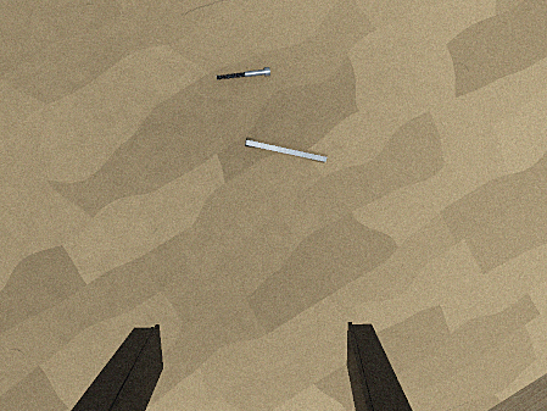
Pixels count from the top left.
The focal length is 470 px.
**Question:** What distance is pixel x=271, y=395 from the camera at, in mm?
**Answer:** I'd say 299mm.

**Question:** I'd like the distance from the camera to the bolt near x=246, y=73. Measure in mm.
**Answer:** The depth is 242mm.

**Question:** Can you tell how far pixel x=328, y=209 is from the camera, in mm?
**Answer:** Somewhere near 270mm.

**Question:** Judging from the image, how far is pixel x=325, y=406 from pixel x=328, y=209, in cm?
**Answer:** approx 13.2cm

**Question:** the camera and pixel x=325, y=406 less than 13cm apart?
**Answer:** no

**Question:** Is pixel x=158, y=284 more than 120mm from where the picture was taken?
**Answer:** yes

